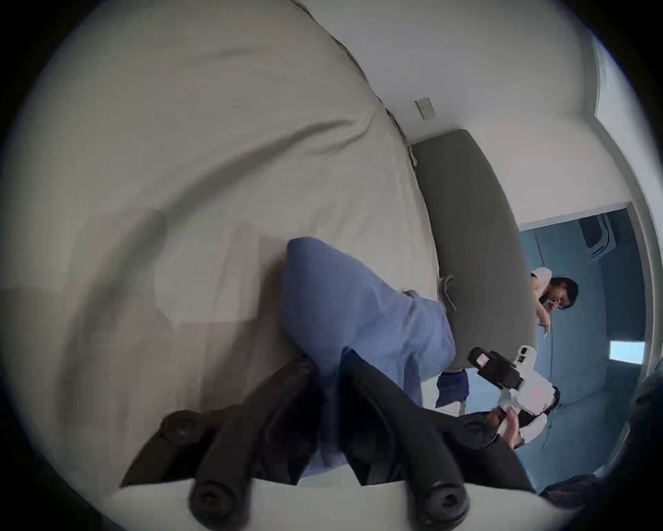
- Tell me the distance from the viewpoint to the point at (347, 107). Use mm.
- 295 millimeters
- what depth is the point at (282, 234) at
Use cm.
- 12.8 centimeters
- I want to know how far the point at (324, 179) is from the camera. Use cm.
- 18.2 centimeters
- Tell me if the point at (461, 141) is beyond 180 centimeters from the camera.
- No
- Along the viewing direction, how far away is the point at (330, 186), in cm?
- 19.0 centimeters
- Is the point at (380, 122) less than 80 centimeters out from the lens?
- Yes
